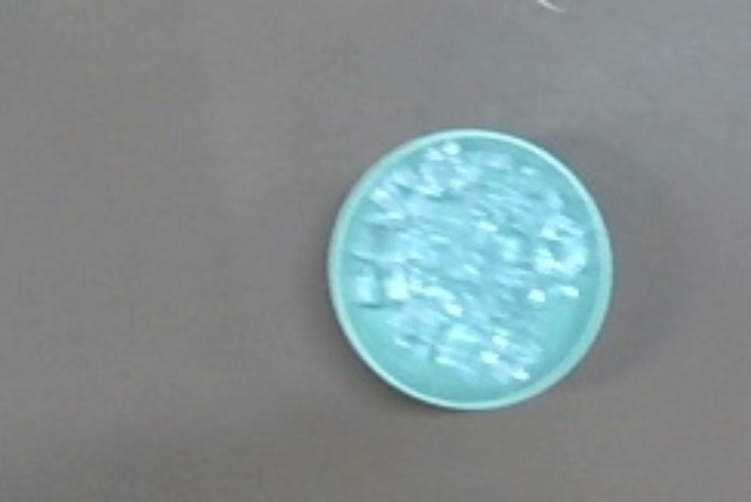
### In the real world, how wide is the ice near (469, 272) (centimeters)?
10.9 centimeters

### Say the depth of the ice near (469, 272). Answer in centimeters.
59.7 centimeters

